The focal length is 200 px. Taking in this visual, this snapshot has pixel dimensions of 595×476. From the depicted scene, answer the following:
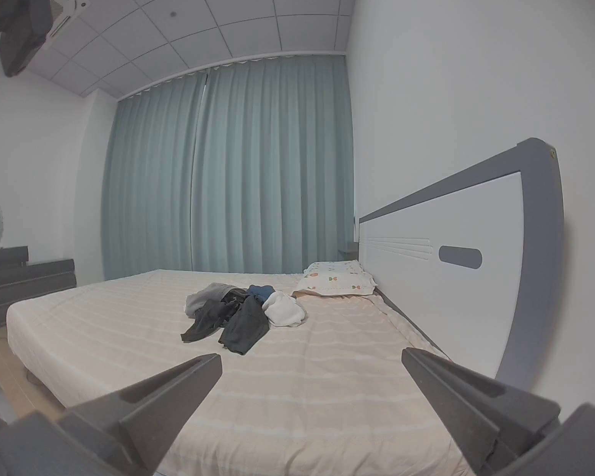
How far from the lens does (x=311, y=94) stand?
6.290 feet

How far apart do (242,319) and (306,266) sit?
1.393 meters

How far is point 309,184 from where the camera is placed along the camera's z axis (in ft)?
6.363

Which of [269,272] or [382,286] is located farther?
[269,272]

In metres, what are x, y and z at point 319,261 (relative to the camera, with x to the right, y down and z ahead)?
(0.220, 0.232, 1.979)

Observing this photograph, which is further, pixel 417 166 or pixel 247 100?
pixel 247 100

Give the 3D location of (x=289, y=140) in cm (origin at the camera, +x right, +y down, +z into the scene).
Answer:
(-8.3, -100.4, 193.7)

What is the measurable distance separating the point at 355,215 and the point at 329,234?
321mm

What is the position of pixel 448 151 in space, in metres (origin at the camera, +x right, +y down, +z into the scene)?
(0.368, -0.220, 0.392)

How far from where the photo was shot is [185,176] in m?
2.012

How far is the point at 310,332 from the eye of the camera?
59.8cm

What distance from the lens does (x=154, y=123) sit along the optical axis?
2.046 metres

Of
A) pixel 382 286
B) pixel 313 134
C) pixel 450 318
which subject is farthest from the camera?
pixel 313 134

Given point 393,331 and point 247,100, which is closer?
point 393,331

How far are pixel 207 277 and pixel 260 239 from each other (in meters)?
0.652

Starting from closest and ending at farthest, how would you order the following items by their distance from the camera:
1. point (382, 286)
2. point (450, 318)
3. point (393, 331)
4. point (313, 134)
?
point (450, 318)
point (393, 331)
point (382, 286)
point (313, 134)

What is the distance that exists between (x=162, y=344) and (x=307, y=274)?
77.8cm

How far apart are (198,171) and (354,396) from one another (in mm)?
2314

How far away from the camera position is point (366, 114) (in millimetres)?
1259

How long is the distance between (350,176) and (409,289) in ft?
5.007

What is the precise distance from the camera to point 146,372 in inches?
13.60

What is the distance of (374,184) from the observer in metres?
1.137

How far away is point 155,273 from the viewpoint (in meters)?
1.576
